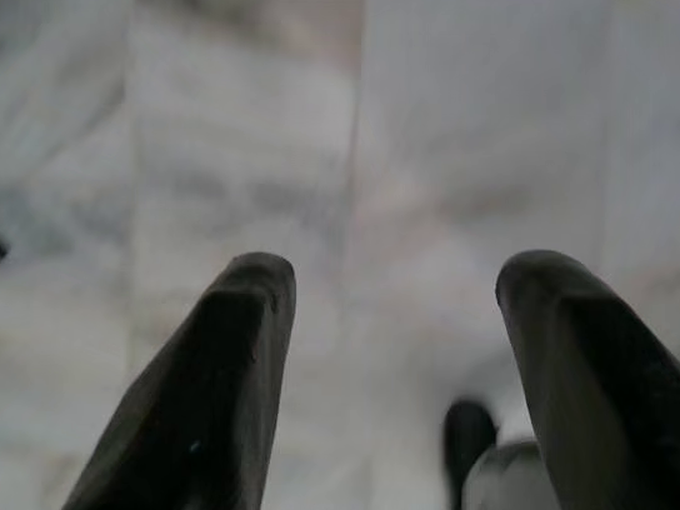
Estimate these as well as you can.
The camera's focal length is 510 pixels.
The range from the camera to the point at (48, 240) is 71 cm.
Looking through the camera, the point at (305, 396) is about 64 cm away.
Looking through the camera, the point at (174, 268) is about 67 cm away.
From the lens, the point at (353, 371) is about 64 cm away.
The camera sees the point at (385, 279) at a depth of 64 cm.
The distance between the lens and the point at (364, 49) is 66 cm.
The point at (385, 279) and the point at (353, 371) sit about 12 cm from each other.
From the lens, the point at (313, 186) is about 65 cm away.
